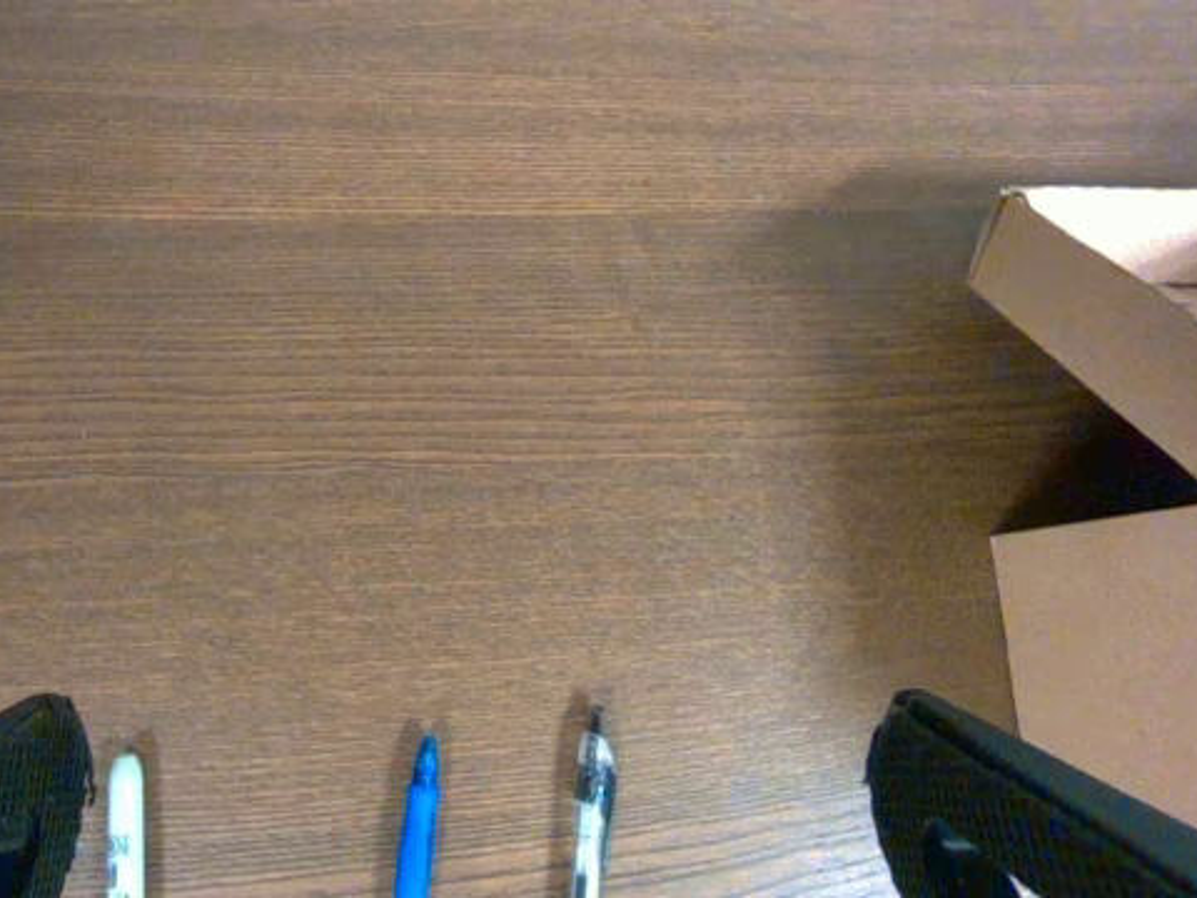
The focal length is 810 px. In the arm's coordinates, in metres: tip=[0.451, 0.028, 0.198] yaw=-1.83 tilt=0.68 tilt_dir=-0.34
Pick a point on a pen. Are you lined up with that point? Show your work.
Pen: at (417, 846)
Going straight down, the gripper lands at: (453, 666)
Gap right in the picture: about -0.011 m
Gap up in the picture: about -0.059 m
Picture right, in the arm's axes = (cos(yaw), sin(yaw)) = (cos(-1.83), sin(-1.83)) = (-0.256, -0.967)
Picture up, in the arm's axes = (-sin(yaw), cos(yaw)) = (0.967, -0.256)
Move = gap right * picture right + gap up * picture up = -0.011 * (-0.256, -0.967) + (-0.059) * (0.967, -0.256) = (-0.054, 0.026) m
Goal = tip + move = (0.451, 0.028) + (-0.054, 0.026) = (0.397, 0.054) m
Length of the move = sqrt((-0.054)^2 + 0.026^2) = 0.060 m
Lined up (within 0.02 m)? 0.060 >= 0.02, so no
